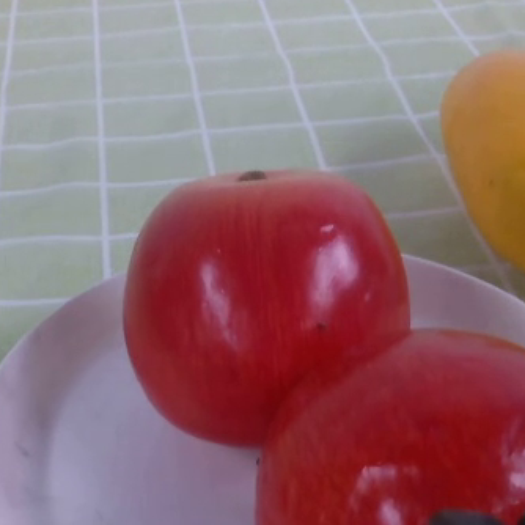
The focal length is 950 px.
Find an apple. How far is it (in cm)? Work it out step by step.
Location: (268, 274)
Opposite edges: (137, 377), (369, 199)
Size in pixels = sqrt((369 - 137)^2 + (377 - 199)^2) = 292 px
True size: about 7.7 cm
Depth = focal length * true size / size in pixels = 950 * 7.7 / 292 = 25.1 cm
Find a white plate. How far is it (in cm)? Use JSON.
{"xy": [113, 517], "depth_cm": 27.2}
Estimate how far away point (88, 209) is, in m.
0.400
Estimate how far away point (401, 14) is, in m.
0.529
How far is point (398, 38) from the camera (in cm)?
50.6
